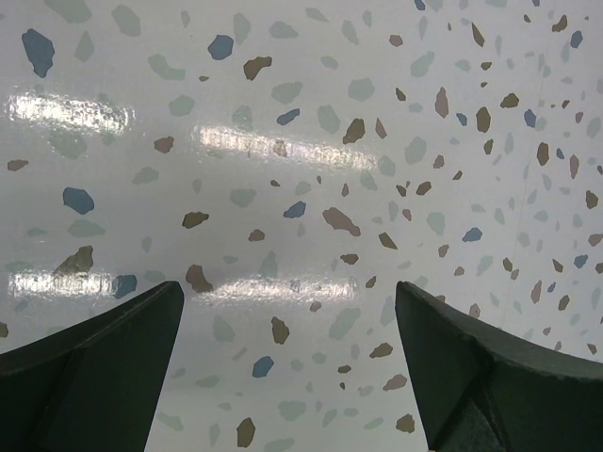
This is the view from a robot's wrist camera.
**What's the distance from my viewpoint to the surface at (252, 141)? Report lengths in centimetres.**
21.8 centimetres.

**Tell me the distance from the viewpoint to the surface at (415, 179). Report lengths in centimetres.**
It's roughly 26.2 centimetres from the lens.

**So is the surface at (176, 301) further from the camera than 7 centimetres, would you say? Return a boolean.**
true

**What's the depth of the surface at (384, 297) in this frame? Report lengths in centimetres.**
It's about 26.4 centimetres away.

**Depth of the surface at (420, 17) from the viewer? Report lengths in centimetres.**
I'd say 24.8 centimetres.

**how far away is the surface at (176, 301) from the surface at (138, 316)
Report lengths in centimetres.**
Straight line: 3.4 centimetres.

